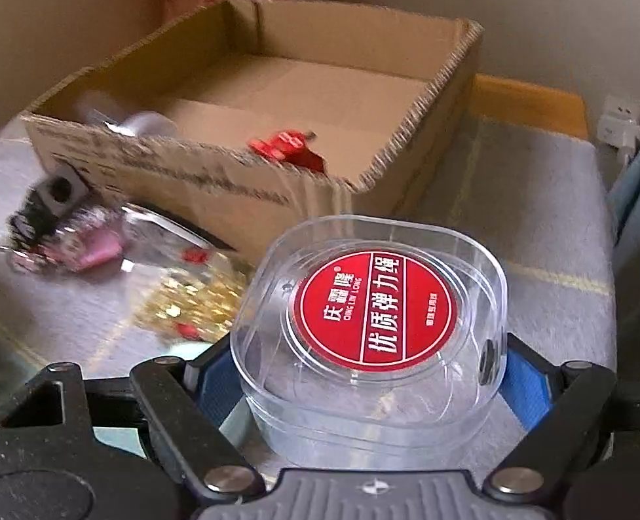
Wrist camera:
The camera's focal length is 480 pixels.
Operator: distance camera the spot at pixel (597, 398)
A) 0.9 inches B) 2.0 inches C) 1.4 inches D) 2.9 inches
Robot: D) 2.9 inches
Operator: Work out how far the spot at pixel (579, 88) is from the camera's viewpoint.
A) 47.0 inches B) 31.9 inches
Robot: B) 31.9 inches
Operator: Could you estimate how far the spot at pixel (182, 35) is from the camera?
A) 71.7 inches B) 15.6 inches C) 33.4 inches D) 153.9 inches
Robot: B) 15.6 inches
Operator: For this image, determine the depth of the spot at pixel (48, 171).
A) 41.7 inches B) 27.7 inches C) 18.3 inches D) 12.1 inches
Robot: D) 12.1 inches
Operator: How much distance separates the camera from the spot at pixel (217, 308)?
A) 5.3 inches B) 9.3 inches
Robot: B) 9.3 inches
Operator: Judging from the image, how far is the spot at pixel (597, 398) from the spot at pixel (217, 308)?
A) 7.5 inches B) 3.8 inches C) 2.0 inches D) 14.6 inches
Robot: A) 7.5 inches
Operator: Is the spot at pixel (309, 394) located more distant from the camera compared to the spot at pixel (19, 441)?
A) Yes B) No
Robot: A) Yes
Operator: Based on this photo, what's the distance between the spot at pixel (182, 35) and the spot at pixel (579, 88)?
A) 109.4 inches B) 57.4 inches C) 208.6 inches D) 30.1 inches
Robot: D) 30.1 inches
